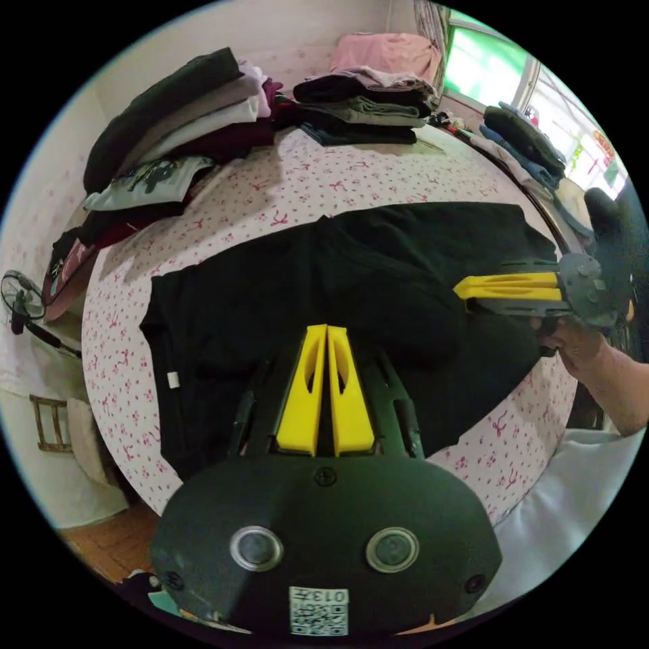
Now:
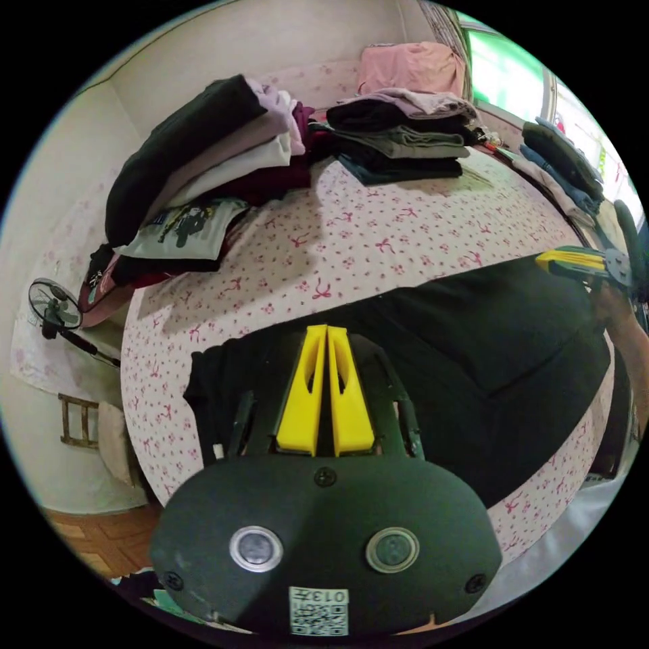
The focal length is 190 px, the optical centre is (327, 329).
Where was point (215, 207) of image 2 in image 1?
[184, 160]
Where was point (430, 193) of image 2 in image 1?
[384, 152]
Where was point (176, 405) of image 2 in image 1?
[133, 347]
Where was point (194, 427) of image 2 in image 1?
[149, 363]
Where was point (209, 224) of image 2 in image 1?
[178, 173]
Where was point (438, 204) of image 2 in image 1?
[390, 160]
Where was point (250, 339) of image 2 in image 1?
[209, 263]
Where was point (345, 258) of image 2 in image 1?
[301, 195]
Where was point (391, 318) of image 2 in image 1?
[343, 234]
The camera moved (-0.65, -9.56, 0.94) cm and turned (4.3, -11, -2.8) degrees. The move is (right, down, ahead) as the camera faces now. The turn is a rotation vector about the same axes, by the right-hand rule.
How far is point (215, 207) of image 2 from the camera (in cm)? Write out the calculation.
In image 1: (184, 160)
Lens distortion: too large to triangulate
Depth by eye ~ 28.2 cm
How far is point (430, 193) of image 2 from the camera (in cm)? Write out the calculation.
In image 1: (384, 152)
Lens distortion: too large to triangulate
Depth by eye ~ 31.7 cm
